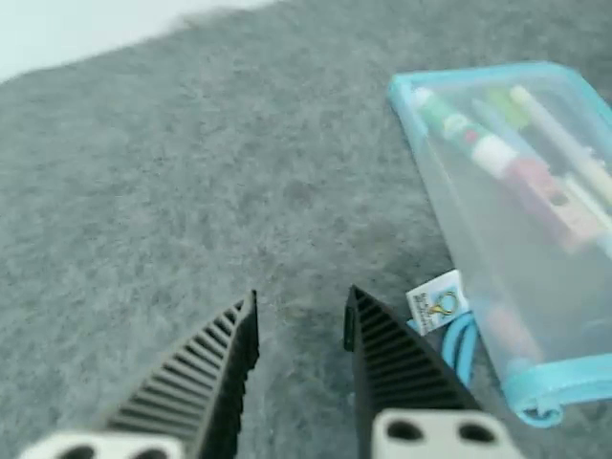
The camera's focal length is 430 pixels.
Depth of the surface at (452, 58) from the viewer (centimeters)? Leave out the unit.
29.6
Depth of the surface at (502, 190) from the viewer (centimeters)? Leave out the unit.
22.2
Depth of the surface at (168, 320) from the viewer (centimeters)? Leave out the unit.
21.9
